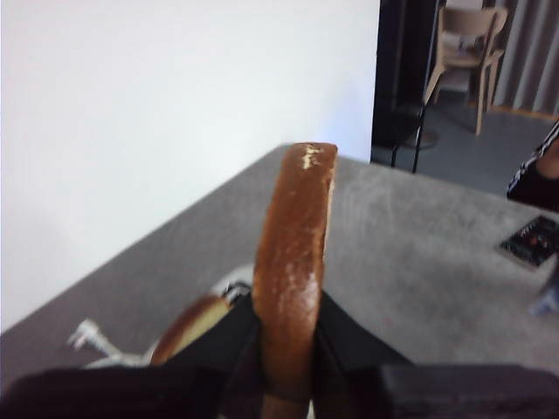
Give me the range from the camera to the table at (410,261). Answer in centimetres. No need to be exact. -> Approx. 77 centimetres
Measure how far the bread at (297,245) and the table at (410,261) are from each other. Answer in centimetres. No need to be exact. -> Approx. 72 centimetres
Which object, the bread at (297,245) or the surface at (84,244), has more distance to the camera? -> The surface at (84,244)
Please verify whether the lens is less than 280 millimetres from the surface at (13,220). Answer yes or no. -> No
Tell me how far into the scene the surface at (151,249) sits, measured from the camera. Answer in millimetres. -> Approx. 852 millimetres
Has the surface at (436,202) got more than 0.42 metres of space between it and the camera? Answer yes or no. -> Yes
